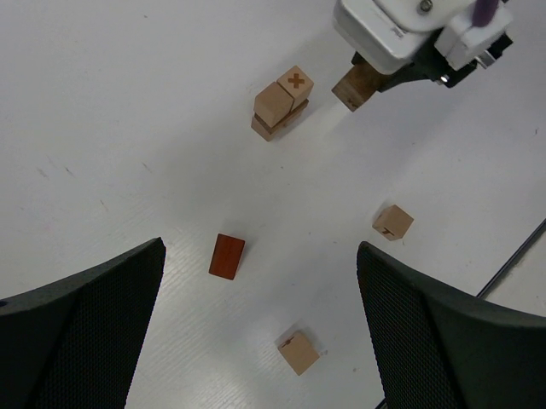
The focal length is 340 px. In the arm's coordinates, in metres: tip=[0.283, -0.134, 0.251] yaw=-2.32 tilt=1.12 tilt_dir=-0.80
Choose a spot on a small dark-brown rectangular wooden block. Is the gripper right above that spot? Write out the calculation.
Small dark-brown rectangular wooden block: pixel (228, 249)
Spot straight below the gripper: (243, 271)
Gap right in the picture ≈ -0.018 m
Gap up in the picture ≈ 0.021 m
Picture right, in the arm's axes = (cos(yaw), sin(yaw)) = (cos(-2.32), sin(-2.32)) = (-0.681, -0.732)
Picture up, in the arm's axes = (-sin(yaw), cos(yaw)) = (0.732, -0.681)
Move = gap right * picture right + gap up * picture up = -0.018 * (-0.681, -0.732) + 0.021 * (0.732, -0.681) = (0.028, -0.001) m
New position = tip + move = (0.283, -0.134) + (0.028, -0.001) = (0.311, -0.135) m
Length of the move = sqrt(0.028^2 + (-0.001)^2) = 0.028 m
Lined up (within 0.02 m)? 0.028 >= 0.02, so no
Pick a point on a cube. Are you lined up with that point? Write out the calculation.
Cube: pixel (393, 221)
Spot straight below the gripper: (243, 271)
Gap right in the picture ≈ 0.173 m
Gap up in the picture ≈ 0.059 m
Picture right, in the arm's axes = (cos(yaw), sin(yaw)) = (cos(-2.32), sin(-2.32)) = (-0.681, -0.732)
Picture up, in the arm's axes = (-sin(yaw), cos(yaw)) = (0.732, -0.681)
Move = gap right * picture right + gap up * picture up = 0.173 * (-0.681, -0.732) + 0.059 * (0.732, -0.681) = (-0.075, -0.167) m
New position = tip + move = (0.283, -0.134) + (-0.075, -0.167) = (0.208, -0.301) m
Length of the move = sqrt((-0.075)^2 + (-0.167)^2) = 0.183 m
Lined up (within 0.02 m)? 0.183 >= 0.02, so no
